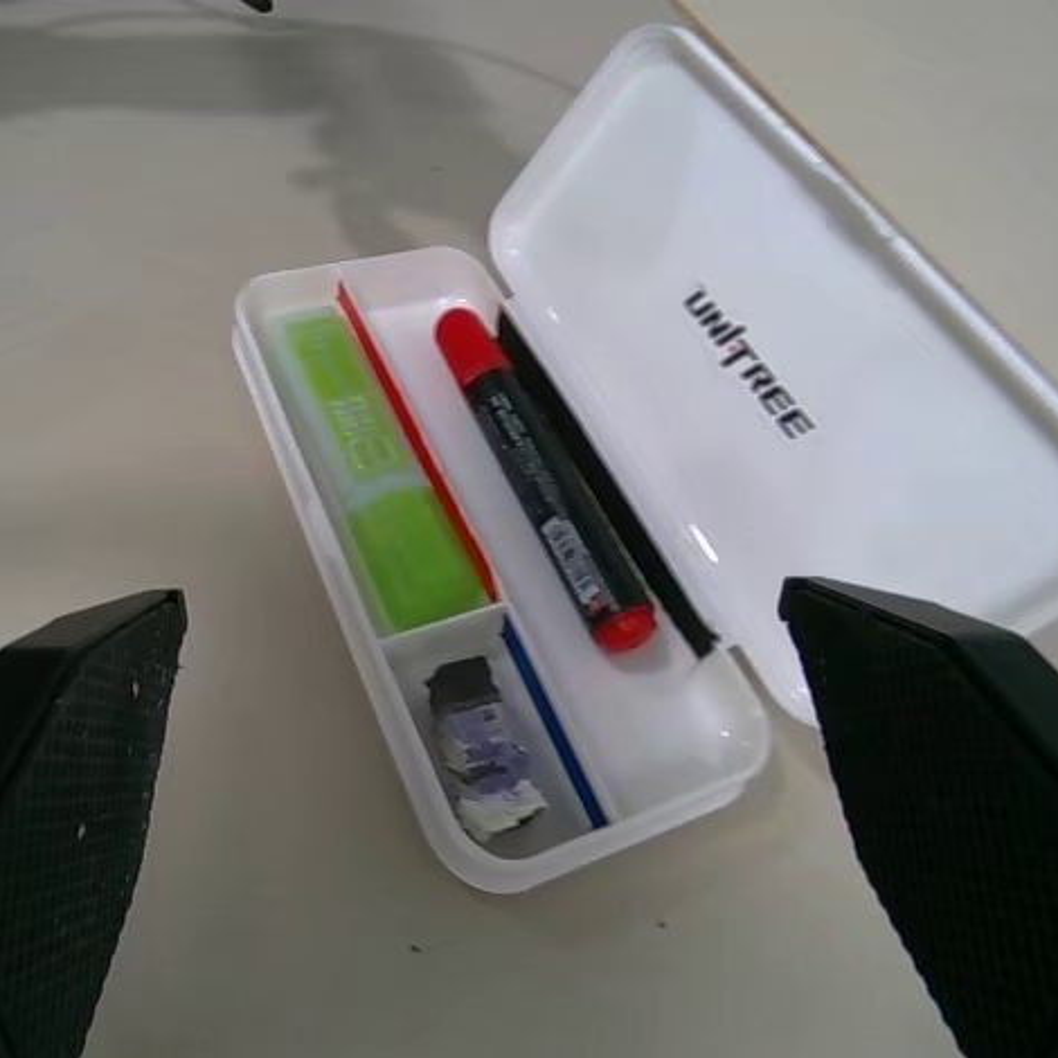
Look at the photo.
Question: What's the z-distance of the lime-green highlighter from the camera? [centimeters] Roughly is fine. Say it as you would aloud.
Answer: Twenty-four centimetres.

Question: Would you mind estimating how wide the marker at pixel (597,575) is? [centimeters] Roughly is fine. Say it as you would aloud.
Answer: Two centimetres.

Question: Measure the lime-green highlighter at pixel (417,572) to the marker at pixel (597,575), straight line. [centimeters] Roughly is fine. Say it as you would aloud.
Answer: Five centimetres.

Question: I need the width of the lime-green highlighter. [centimeters] Roughly is fine. Say it as you would aloud.
Answer: Three centimetres.

Question: I want to know how far the marker at pixel (597,575) is from the camera. [centimeters] Roughly is fine. Say it as you would aloud.
Answer: Twenty-five centimetres.

